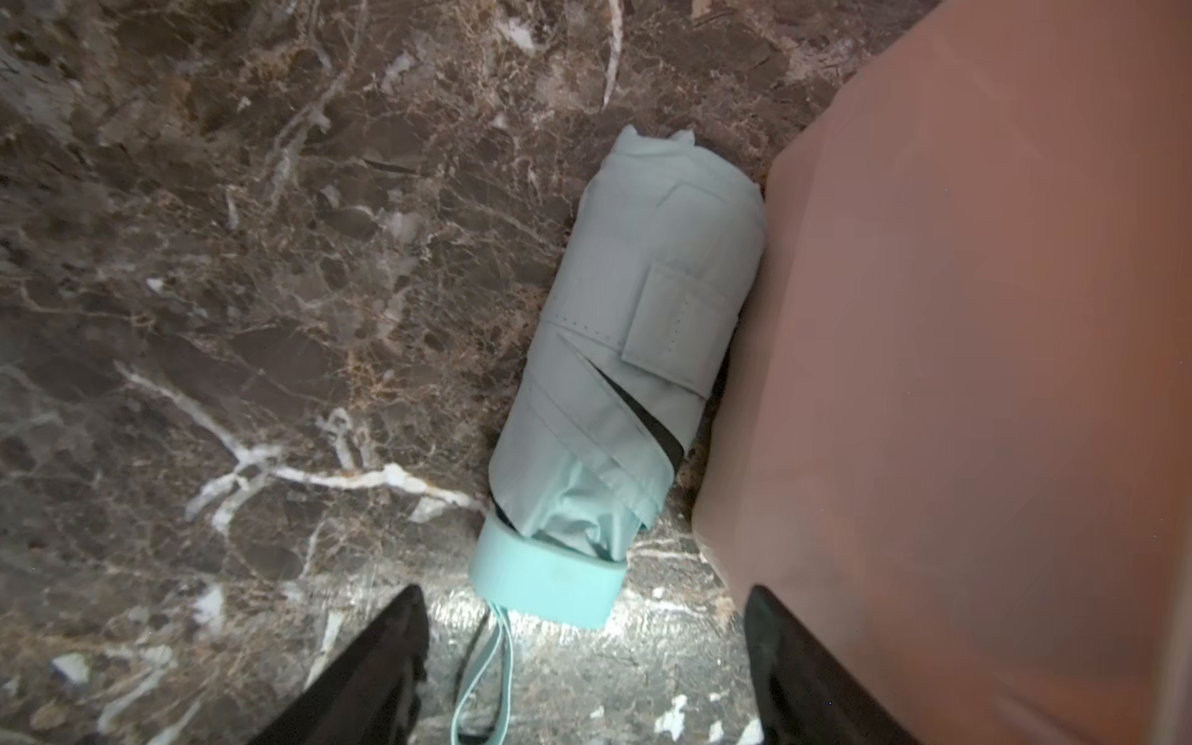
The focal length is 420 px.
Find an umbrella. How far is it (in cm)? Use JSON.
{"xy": [619, 361], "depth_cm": 13.0}
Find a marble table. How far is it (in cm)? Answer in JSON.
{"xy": [225, 290], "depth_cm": 13.7}
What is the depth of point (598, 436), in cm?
13.1
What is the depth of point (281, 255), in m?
0.140
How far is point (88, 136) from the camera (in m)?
0.127
